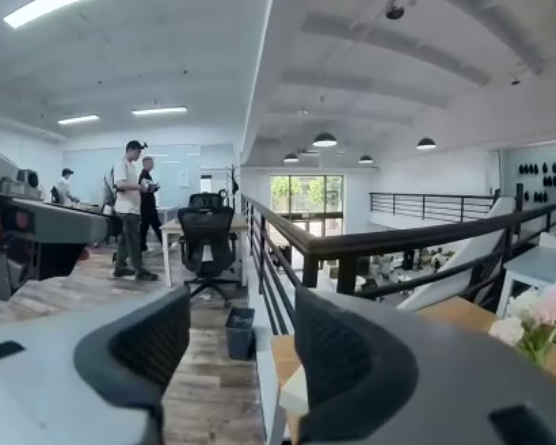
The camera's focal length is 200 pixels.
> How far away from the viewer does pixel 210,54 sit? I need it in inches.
111.1 inches
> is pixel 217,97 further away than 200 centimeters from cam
yes
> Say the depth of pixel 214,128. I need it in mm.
4806 millimeters
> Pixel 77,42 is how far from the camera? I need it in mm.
1518 millimeters
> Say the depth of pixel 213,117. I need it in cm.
466.4 centimeters
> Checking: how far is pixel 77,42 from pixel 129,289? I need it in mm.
3980 millimeters
